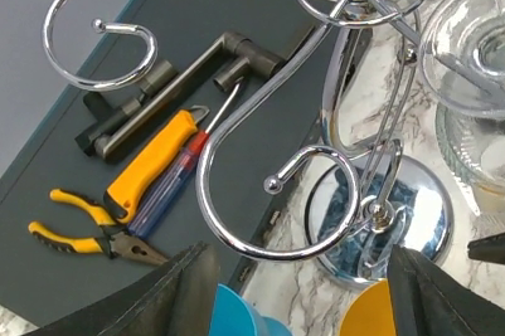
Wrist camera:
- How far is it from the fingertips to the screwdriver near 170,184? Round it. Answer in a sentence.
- The straight-line distance between the gripper tips and the screwdriver near 170,184 is 36 cm.
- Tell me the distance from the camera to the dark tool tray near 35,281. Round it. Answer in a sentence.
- The image puts the dark tool tray at a depth of 47 cm.
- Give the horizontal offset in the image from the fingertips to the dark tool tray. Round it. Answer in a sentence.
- With respect to the gripper tips, the lateral displacement of the dark tool tray is 27 cm left.
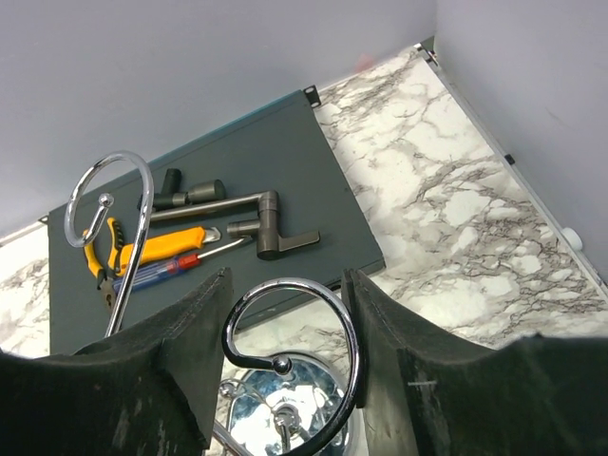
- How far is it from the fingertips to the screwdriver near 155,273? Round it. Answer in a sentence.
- The straight-line distance between the gripper tips and the screwdriver near 155,273 is 37 cm.
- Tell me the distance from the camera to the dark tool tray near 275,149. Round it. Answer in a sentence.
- The image puts the dark tool tray at a depth of 51 cm.
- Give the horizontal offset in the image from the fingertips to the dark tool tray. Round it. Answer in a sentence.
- With respect to the gripper tips, the lateral displacement of the dark tool tray is 4 cm left.
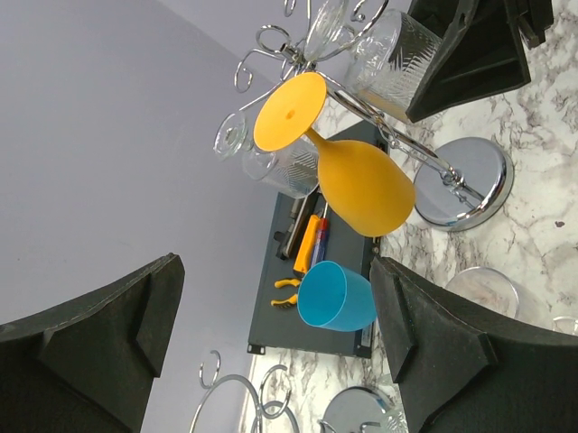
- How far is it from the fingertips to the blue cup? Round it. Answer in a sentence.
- The straight-line distance between the gripper tips and the blue cup is 36 cm.
